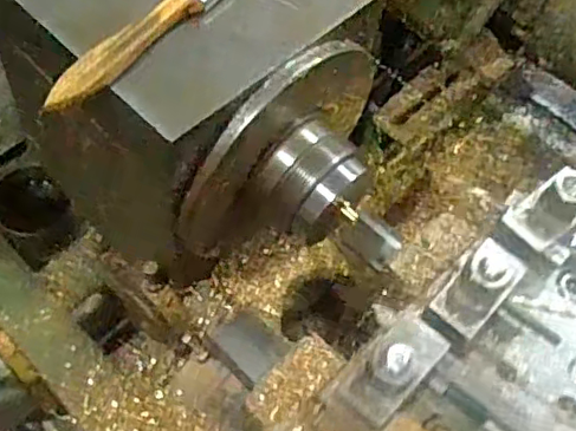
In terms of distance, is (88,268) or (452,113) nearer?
(88,268)

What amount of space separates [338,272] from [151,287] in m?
0.141

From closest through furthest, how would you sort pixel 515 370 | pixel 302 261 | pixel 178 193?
pixel 178 193 → pixel 515 370 → pixel 302 261

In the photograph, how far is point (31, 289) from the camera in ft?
1.929

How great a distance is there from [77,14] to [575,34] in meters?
0.388

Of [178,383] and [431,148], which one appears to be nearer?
[178,383]

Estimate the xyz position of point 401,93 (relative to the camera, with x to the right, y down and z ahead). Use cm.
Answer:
(10.1, -11.0, 64.1)

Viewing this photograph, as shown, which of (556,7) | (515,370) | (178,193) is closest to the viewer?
(178,193)

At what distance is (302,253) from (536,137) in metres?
0.352

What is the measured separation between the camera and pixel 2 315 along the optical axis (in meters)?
0.569

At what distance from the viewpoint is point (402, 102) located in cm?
63.6

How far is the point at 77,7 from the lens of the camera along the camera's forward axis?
35.2 centimetres

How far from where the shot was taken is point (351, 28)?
1.203 ft

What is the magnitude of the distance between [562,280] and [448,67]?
0.298 metres

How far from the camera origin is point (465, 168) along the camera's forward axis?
0.707 meters

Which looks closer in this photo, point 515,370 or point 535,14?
point 515,370

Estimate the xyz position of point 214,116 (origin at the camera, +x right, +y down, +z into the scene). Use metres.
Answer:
(-0.035, -0.047, 0.324)

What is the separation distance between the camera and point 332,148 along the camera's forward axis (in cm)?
38.5

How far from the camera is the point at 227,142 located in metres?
0.339

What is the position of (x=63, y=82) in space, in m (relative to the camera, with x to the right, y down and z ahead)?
(-0.104, -0.062, 0.308)

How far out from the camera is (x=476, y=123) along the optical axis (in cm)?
73.9

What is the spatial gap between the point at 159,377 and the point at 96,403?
54 mm

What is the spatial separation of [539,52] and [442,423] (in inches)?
13.91
